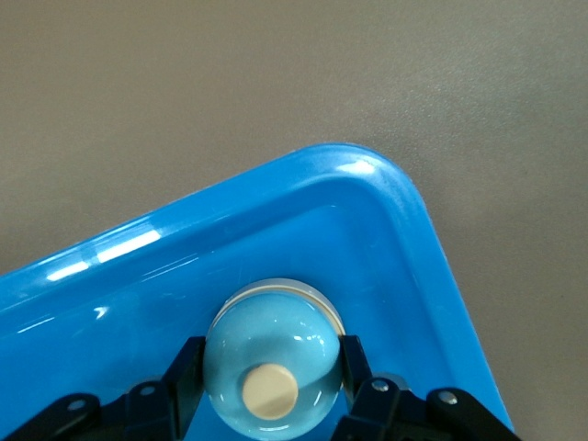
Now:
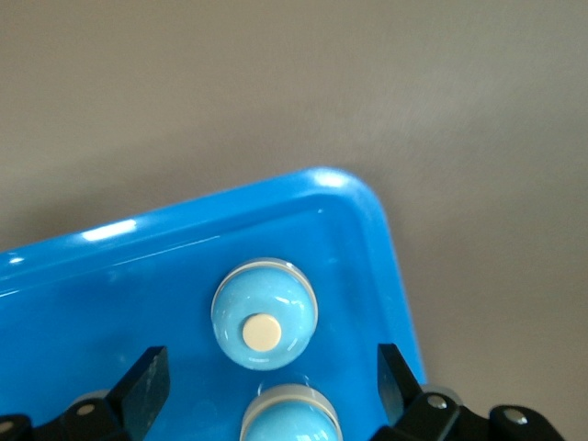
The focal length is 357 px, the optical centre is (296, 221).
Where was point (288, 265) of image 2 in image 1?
[300, 285]
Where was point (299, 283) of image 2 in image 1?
[317, 309]
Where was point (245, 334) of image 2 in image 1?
[247, 397]
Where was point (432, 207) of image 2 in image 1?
[485, 181]
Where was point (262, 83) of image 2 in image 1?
[235, 50]
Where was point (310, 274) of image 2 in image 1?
[331, 293]
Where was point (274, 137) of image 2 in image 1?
[260, 118]
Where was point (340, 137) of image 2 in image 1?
[347, 105]
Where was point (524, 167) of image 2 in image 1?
out of view
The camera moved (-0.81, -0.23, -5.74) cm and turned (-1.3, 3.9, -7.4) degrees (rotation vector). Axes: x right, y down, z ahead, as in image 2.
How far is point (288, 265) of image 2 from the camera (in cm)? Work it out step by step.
Same point in image 1: (300, 285)
Lens distortion: small
With the camera's turn undone = (300, 285) rotated by (1.3, -3.9, 7.4) degrees = (268, 275)
Disparity in x = 268 - 288 = -20 px
Pixels from centre = 268 - 296 = -28 px
Depth = (focal length * move right - pixels from centre * move ahead) / disparity = (357 * (-0.81) - (-28) * (-5.74)) / (-20) = (-289.17 - 160.72) / (-20) = -449.89 / (-20) = 22.5 cm
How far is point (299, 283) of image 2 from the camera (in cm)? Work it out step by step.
Same point in image 1: (317, 309)
Lens distortion: small
With the camera's turn undone = (317, 309) rotated by (1.3, -3.9, 7.4) degrees = (282, 301)
Disparity in y = 301 - 283 = 18 px
Pixels from centre = 301 - 221 = 80 px
Depth = (focal length * move down - pixels from centre * move ahead) / disparity = (357 * (-0.23) - 80 * (-5.74)) / 18 = (-82.11 - (-459.2)) / 18 = 377.09 / 18 = 20.9 cm
